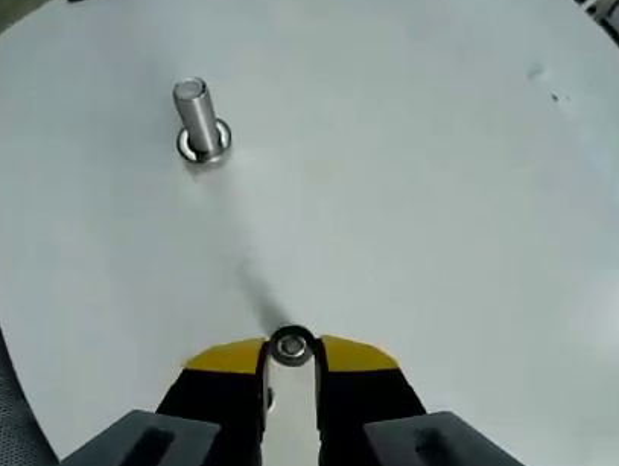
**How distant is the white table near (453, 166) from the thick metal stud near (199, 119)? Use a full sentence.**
The thick metal stud near (199, 119) and the white table near (453, 166) are 7.2 in apart.

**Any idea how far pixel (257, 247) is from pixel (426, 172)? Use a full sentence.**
Pixel (257, 247) and pixel (426, 172) are 5.1 in apart.

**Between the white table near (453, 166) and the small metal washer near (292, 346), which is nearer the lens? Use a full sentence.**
From the camera's viewpoint, the closer of the small metal washer near (292, 346) and the white table near (453, 166) is the small metal washer.

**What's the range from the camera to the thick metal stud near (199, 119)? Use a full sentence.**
The camera is separated from the thick metal stud near (199, 119) by 6.2 in.

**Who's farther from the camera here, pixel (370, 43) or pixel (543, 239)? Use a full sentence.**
From the camera's viewpoint, the farther of pixel (370, 43) and pixel (543, 239) is pixel (370, 43).

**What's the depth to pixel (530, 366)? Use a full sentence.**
The distance from the camera to pixel (530, 366) comes out to 7.5 in.

